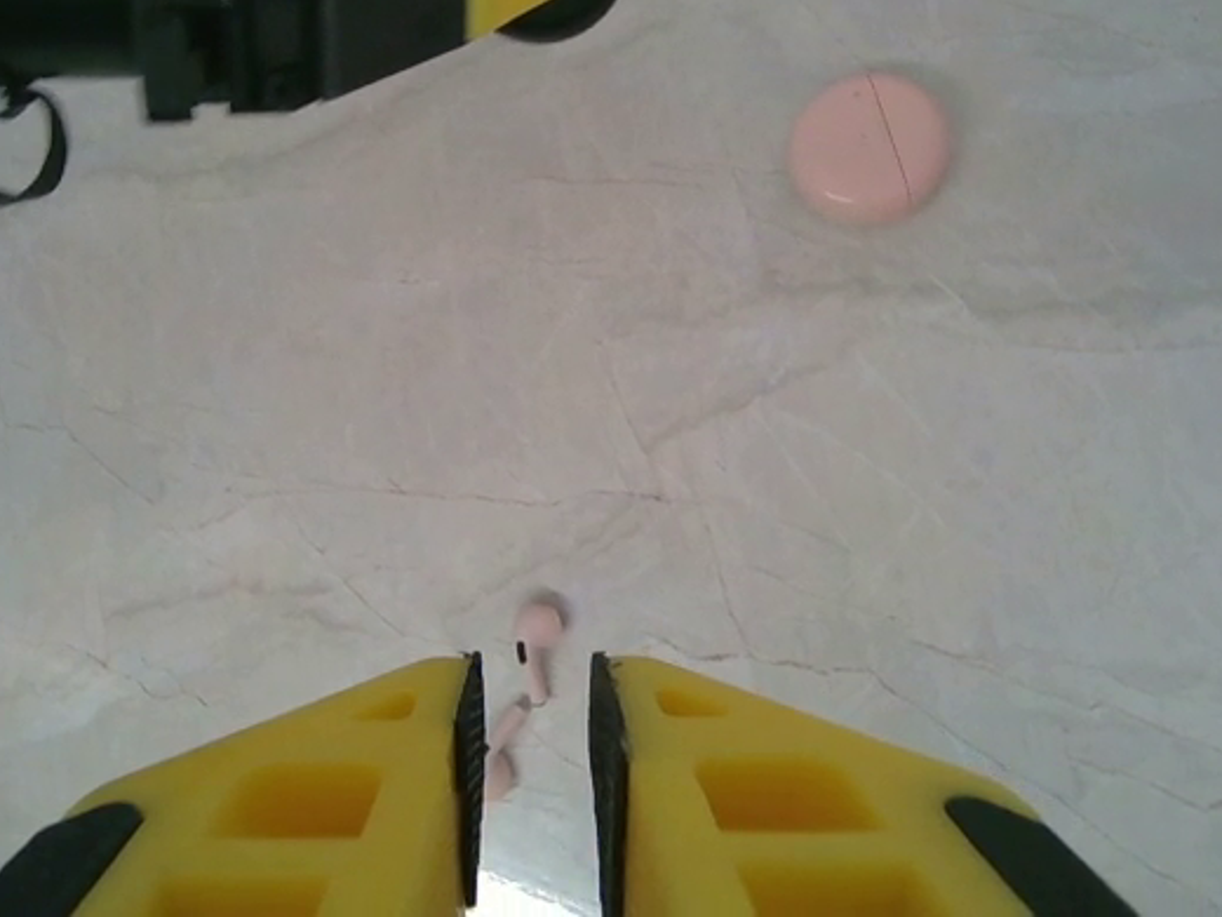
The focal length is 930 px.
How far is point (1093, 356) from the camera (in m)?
0.277
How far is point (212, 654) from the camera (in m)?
0.357
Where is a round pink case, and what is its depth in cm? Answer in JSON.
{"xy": [870, 146], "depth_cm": 29.0}
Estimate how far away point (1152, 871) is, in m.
0.250
